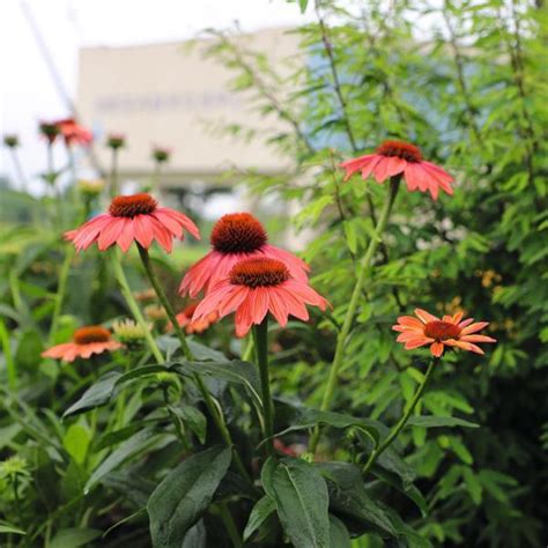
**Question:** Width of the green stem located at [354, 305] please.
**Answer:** ~0.5 centimeters.

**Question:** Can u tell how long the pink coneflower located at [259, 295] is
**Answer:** ~7.6 centimeters.

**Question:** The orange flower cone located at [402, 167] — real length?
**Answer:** ~7.9 centimeters.

